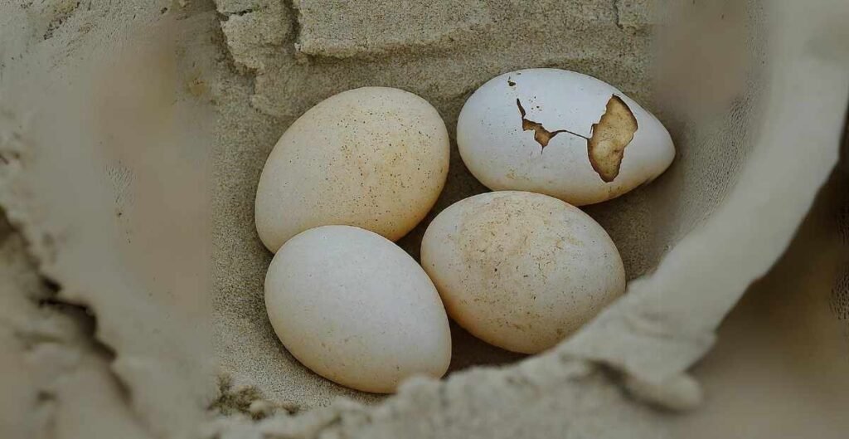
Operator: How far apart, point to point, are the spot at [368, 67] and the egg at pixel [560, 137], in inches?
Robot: About 3 inches.
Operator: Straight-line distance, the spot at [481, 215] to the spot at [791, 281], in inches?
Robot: About 3 inches.
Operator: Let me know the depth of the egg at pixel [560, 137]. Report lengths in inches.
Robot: About 13 inches.
